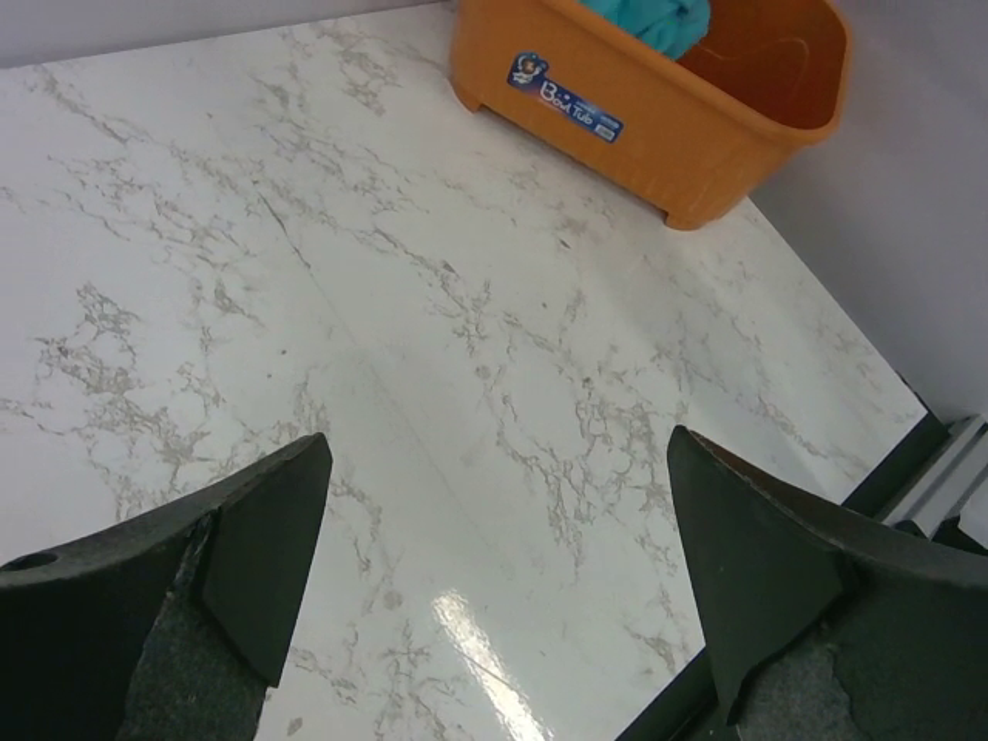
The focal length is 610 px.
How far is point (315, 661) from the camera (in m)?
0.39
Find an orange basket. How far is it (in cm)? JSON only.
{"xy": [649, 116], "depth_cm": 54.9}
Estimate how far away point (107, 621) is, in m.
0.07
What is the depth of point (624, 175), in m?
0.62
